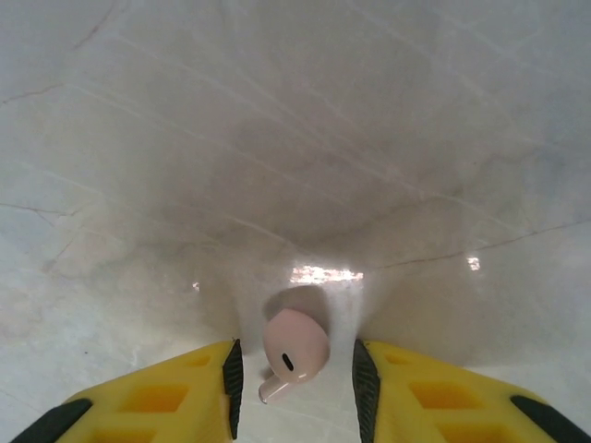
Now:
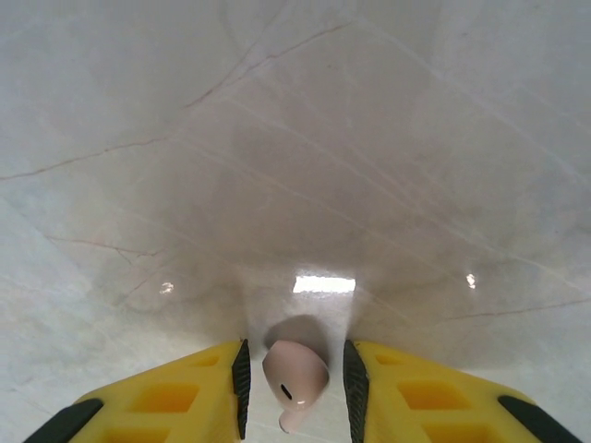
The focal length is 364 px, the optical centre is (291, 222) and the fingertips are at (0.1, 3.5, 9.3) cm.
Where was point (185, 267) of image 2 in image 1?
[105, 226]
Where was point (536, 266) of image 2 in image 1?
[460, 203]
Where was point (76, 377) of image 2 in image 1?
[22, 352]
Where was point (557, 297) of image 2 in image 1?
[486, 238]
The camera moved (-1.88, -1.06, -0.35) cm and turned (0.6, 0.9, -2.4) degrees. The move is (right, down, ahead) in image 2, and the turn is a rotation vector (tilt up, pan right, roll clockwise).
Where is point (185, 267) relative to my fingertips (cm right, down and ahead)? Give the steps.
In image 1: (105, 226)
Lens distortion: small
With the camera's turn undone = (105, 226) rotated by (-0.6, -0.9, 2.4) degrees = (98, 222)
Parallax in x = 98 - 185 = -87 px
Pixels from centre = 98 - 291 = -193 px
Depth = (focal length × move right - pixels from centre × move ahead) / parallax = (364 × (-1.88) - (-193) × (-0.35)) / (-87) = (-684.32 - 67.55) / (-87) = -751.87 / (-87) = 8.6 cm
Right of the camera = (x - centre x) × depth / focal length = (185 - 291) × 8.6 / 364 = -2.5 cm
Down from the camera = (y - centre y) × depth / focal length = (267 - 222) × 8.6 / 364 = 1.1 cm
From the fingertips = (right, down, depth) - fingertips = (-2.5, 1.1, 8.6) - (0.1, 3.5, 9.3) = (-2.6, -2.4, -0.7) cm
Between the fingers? no
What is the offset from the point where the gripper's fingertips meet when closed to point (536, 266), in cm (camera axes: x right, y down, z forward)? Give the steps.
In image 1: (460, 203)
Lens distortion: small
With the camera's turn undone = (460, 203) rotated by (-0.6, -0.9, 2.4) degrees = (454, 214)
Parallax in x = 454 - 536 = -82 px
Pixels from centre = 454 - 291 = 163 px
Depth = (focal length × move right - pixels from centre × move ahead) / parallax = (364 × (-1.88) - 163 × (-0.35)) / (-82) = (-684.32 - (-57.05)) / (-82) = -627.27 / (-82) = 7.6 cm
Right of the camera = (x - centre x) × depth / focal length = (536 - 291) × 7.6 / 364 = 5.1 cm
Down from the camera = (y - centre y) × depth / focal length = (266 - 222) × 7.6 / 364 = 0.9 cm
From the fingertips = (right, down, depth) - fingertips = (5.1, 0.9, 7.6) - (0.1, 3.5, 9.3) = (5.0, -2.6, -1.7) cm
Between the fingers? no
